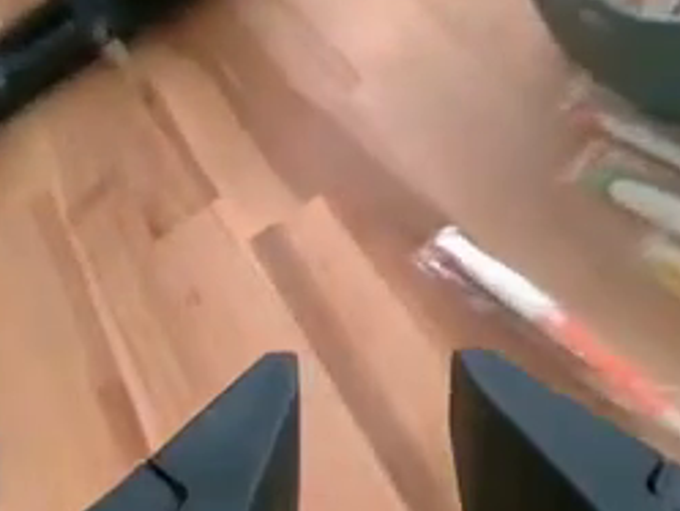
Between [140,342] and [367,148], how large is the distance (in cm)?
15.0

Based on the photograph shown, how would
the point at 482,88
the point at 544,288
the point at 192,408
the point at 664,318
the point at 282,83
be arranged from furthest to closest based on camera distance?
the point at 282,83 > the point at 482,88 > the point at 192,408 > the point at 544,288 > the point at 664,318

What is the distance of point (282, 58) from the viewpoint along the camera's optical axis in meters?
0.511

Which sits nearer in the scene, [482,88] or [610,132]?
[610,132]

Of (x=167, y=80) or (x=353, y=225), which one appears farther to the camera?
(x=167, y=80)

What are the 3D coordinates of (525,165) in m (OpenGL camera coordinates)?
(0.084, 0.041, -0.406)

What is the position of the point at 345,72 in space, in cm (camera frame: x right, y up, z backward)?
(0.2, 10.1, -48.5)

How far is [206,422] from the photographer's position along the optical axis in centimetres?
8.3

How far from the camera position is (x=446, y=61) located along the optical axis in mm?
460

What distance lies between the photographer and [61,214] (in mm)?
514

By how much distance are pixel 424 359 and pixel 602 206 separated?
0.327 ft

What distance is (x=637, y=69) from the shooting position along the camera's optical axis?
1.193 ft

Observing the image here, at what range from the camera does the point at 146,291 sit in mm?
456

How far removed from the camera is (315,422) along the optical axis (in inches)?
14.85

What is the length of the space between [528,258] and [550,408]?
0.299 m

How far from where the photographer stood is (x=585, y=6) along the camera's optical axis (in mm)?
355

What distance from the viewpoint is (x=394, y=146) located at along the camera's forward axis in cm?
44.4

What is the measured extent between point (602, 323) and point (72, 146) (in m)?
0.345

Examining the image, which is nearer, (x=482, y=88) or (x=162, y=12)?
(x=482, y=88)

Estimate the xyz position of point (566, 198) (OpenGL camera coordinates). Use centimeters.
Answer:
(9.8, 2.5, -38.8)

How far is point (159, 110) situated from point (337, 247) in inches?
6.84

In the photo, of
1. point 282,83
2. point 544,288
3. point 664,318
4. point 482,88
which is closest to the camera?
point 664,318

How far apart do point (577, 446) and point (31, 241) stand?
1.565 ft
